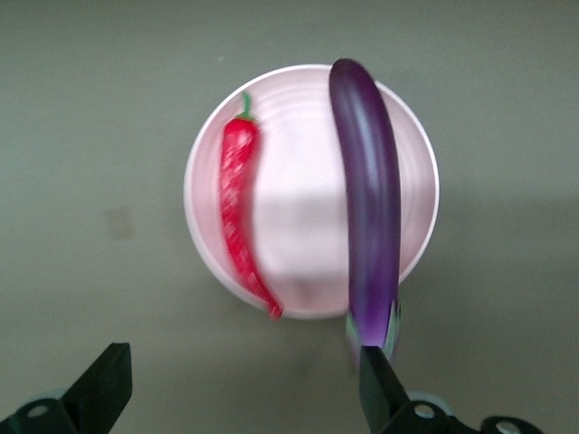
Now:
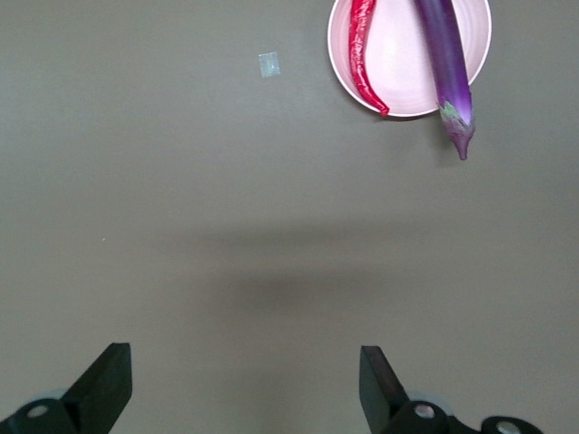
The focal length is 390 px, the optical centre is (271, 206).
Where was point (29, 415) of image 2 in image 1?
on the gripper
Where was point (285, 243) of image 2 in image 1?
out of view
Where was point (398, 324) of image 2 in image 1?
out of view
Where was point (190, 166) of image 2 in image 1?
[19, 363]
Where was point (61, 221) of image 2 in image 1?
out of view
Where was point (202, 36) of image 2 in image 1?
[24, 185]
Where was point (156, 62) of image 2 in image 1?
out of view
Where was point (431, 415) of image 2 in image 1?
on the gripper
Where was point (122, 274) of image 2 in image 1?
out of view
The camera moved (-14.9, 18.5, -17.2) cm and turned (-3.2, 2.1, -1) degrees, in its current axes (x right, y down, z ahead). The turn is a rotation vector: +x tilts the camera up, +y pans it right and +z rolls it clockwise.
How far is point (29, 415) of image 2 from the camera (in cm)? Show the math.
Match in image 1: it moves with the camera, so can't triangulate
Depth by eye ~ 10.1 cm
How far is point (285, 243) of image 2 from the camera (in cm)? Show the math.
Match in image 1: out of view, so can't triangulate
Depth by eye ~ 55.3 cm
